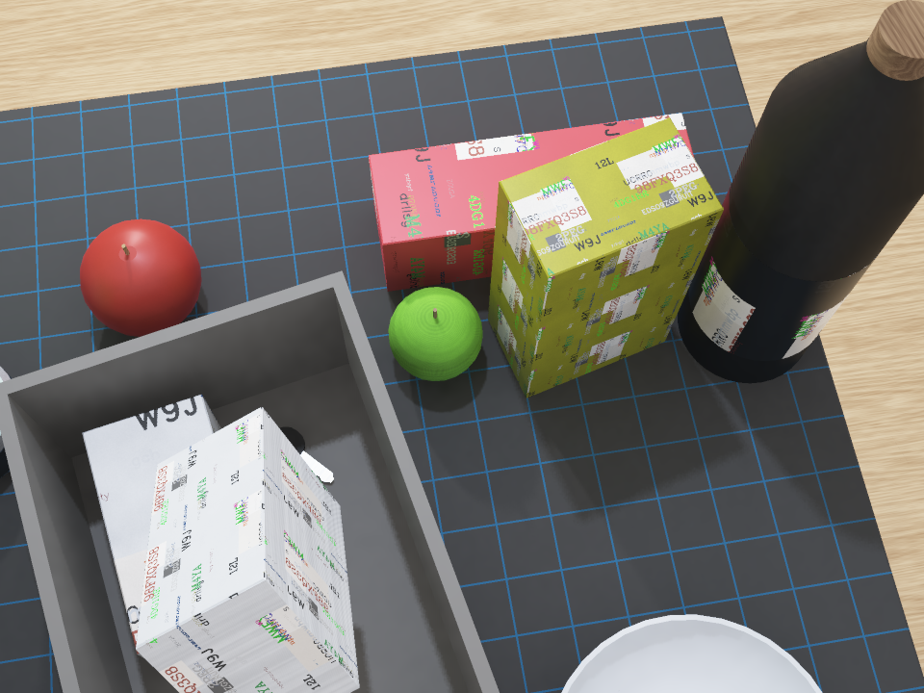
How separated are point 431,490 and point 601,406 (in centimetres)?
12.3

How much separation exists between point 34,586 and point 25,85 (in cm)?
103.6

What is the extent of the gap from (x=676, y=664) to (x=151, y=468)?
323 mm

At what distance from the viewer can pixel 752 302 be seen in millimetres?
669

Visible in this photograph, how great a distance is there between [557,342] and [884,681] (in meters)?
0.28

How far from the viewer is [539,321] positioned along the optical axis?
2.129 ft

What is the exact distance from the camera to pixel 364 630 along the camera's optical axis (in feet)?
2.31

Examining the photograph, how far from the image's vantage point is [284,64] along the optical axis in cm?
158.3

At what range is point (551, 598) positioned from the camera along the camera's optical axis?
0.71 meters

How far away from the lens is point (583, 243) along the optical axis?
0.60 m

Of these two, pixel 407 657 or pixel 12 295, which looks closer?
pixel 407 657

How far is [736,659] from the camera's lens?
2.239ft

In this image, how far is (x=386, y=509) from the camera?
0.73m

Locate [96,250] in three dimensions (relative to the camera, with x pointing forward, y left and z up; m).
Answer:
(0.728, 0.226, 0.059)

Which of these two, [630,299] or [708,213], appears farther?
[630,299]

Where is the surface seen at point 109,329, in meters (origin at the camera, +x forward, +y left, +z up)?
(0.778, 0.233, 0.011)

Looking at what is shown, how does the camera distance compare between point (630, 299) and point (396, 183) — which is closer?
point (630, 299)
